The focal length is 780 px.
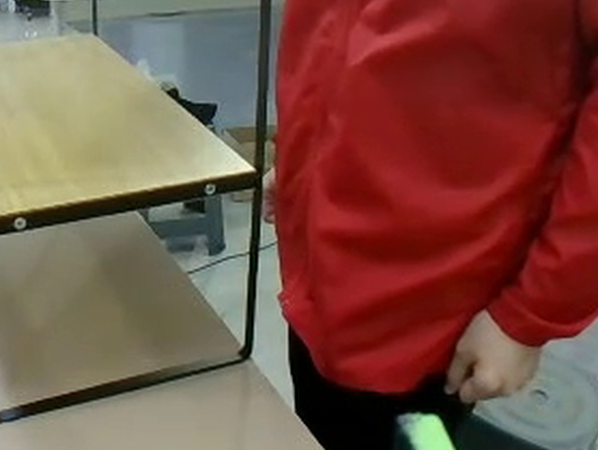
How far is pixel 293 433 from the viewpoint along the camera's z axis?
0.54 metres

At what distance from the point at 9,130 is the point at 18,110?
0.140 ft

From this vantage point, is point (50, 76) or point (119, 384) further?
point (50, 76)

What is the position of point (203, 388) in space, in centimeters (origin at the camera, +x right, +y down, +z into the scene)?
(-7.0, 12.3, 56.9)

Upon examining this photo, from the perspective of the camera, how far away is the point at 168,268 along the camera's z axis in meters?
0.71

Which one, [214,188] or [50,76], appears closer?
[214,188]

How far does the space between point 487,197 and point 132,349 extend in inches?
11.85

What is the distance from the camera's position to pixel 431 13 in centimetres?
54.7

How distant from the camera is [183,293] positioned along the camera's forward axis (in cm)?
67.7

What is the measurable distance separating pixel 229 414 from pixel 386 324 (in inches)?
6.91

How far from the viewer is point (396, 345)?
0.67m

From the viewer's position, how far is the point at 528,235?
60.0cm

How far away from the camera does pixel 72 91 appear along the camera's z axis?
25.41 inches

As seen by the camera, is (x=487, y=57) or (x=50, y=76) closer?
(x=487, y=57)

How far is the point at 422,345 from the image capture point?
2.154ft

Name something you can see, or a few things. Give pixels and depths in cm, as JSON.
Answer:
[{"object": "person", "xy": [478, 9], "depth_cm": 52.8}]

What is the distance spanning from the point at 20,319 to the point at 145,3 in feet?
4.58

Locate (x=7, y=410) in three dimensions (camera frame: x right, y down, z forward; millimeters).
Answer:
(-205, 134, 515)
